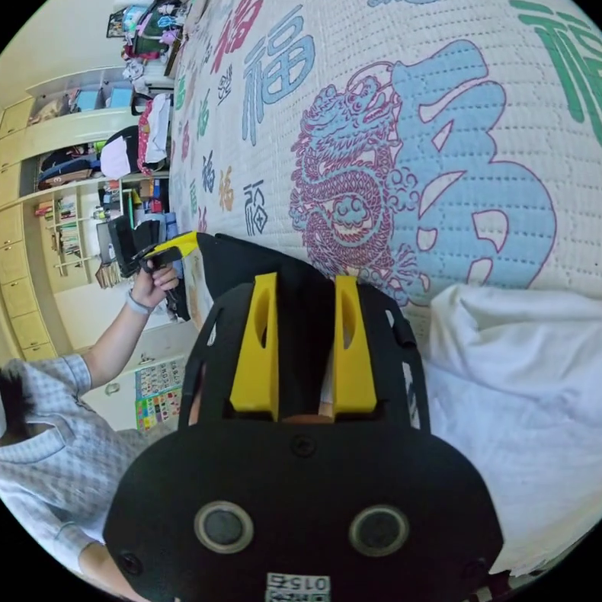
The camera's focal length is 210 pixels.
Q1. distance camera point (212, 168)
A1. The depth of point (212, 168) is 0.263 metres.

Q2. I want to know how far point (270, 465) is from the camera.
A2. The range from the camera to point (270, 465) is 0.044 metres.

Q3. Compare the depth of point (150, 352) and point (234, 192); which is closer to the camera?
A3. In the comparison between point (150, 352) and point (234, 192), the closer to the camera is point (234, 192).

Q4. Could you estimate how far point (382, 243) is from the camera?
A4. Looking through the camera, point (382, 243) is about 0.106 metres away.

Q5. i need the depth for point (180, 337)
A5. The photo places point (180, 337) at a depth of 2.370 metres.

